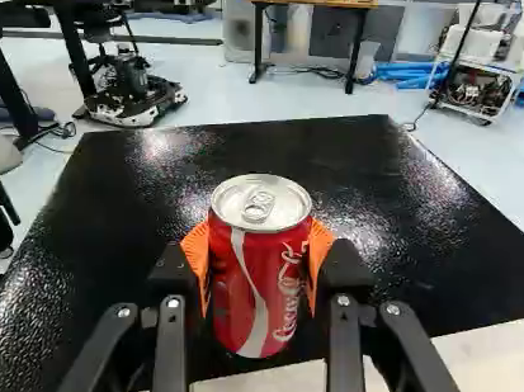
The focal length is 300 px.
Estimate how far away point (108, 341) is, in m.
0.110
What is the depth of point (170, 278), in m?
0.129
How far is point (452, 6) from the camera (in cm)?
263.3
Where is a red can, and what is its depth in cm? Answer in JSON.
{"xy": [262, 209], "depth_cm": 15.4}
